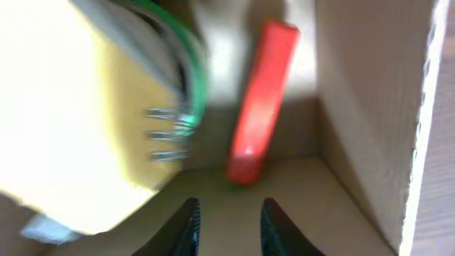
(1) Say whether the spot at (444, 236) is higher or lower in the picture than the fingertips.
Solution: Lower.
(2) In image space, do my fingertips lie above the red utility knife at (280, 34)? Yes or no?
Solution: No.
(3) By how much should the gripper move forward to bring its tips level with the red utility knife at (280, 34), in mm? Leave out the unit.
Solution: 71
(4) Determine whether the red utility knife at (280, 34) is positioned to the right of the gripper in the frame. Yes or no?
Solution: Yes.
